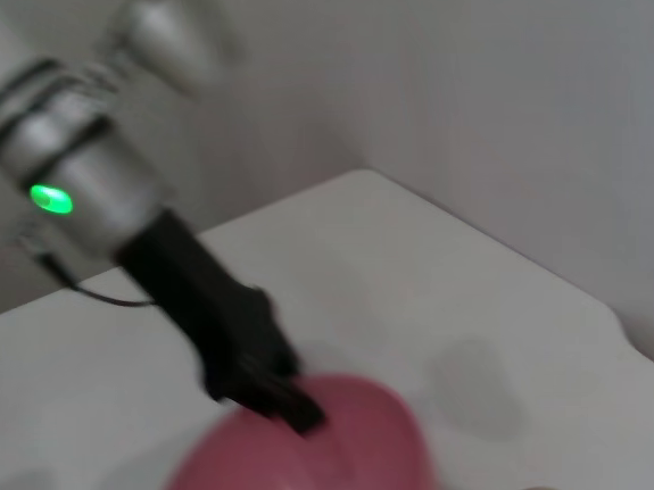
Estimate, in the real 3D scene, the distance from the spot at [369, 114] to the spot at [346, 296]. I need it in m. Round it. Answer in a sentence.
The straight-line distance between the spot at [369, 114] and the spot at [346, 296] is 0.24 metres.
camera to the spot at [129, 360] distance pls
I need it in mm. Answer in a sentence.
From the lens, the spot at [129, 360] is about 617 millimetres away.
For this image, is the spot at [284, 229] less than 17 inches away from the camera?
no
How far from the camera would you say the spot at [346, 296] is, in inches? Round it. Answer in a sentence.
The spot at [346, 296] appears at a camera distance of 25 inches.
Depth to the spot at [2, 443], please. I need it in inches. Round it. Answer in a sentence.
The spot at [2, 443] appears at a camera distance of 22 inches.
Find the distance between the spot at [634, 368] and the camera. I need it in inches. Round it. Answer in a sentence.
The spot at [634, 368] appears at a camera distance of 20 inches.
